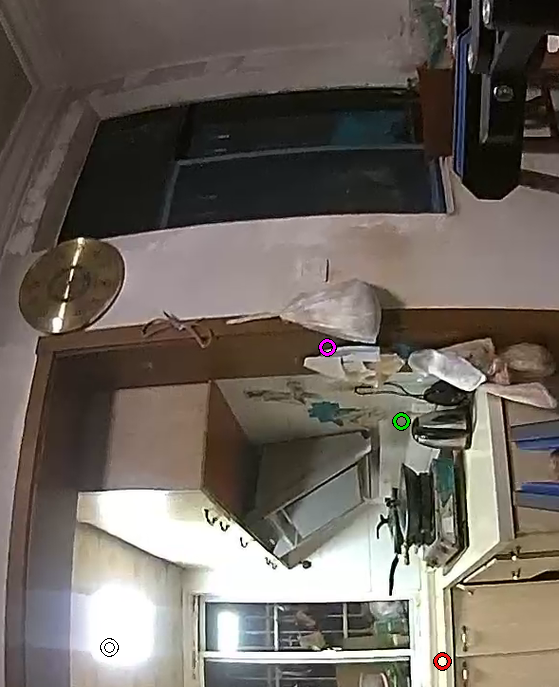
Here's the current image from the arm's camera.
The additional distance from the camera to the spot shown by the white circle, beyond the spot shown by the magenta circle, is 0.7 meters.
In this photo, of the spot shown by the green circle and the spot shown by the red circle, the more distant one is the spot shown by the red circle.
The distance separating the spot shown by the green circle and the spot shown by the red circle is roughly 1.4 meters.
